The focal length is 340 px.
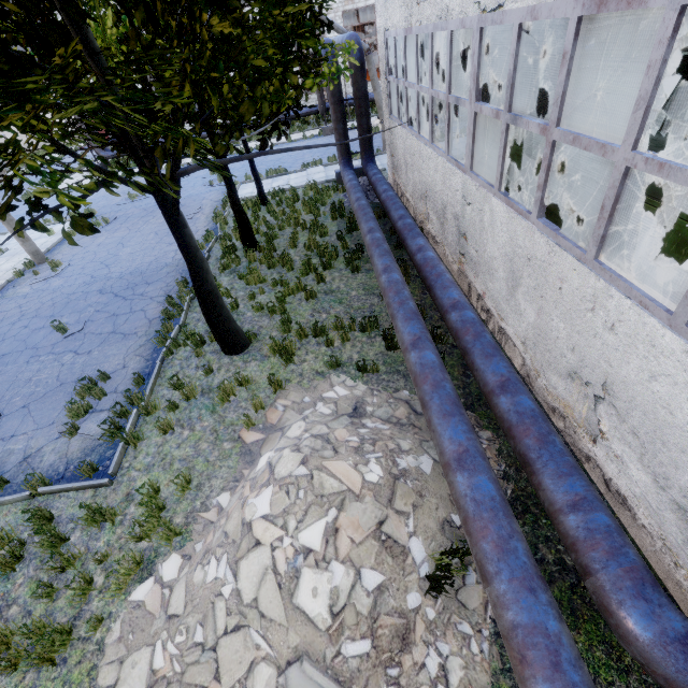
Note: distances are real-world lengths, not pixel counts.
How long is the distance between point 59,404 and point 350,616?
8.25 m

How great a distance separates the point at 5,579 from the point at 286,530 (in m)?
4.80

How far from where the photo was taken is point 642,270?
4797 millimetres

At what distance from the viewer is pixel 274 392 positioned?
7.14 m

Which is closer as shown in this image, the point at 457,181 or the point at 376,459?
the point at 376,459

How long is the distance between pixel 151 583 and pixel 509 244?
7.74m

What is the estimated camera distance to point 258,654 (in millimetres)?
3889

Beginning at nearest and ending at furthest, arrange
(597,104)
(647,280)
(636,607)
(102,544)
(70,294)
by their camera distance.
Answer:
(636,607) → (647,280) → (102,544) → (70,294) → (597,104)

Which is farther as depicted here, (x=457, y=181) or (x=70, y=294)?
(x=70, y=294)

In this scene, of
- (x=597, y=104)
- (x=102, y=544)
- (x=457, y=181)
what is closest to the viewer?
(x=102, y=544)

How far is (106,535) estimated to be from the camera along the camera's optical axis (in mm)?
5562

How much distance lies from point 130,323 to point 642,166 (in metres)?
11.8

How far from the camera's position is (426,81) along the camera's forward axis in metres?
13.5

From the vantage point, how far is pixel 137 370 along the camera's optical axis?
8.64 metres

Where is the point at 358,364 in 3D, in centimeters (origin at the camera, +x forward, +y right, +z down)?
(716, 30, 44)

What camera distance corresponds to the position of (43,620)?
4.80 metres

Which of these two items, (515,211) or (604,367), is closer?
(604,367)

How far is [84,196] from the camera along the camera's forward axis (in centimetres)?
474

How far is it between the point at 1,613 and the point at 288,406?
5.03 m

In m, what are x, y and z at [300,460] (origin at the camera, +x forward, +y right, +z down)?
(4.93, -0.62, 1.67)

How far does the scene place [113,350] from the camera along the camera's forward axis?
9453 mm

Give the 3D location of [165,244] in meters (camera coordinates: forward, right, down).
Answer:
(14.80, -7.70, -4.28)

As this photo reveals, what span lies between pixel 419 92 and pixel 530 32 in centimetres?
274
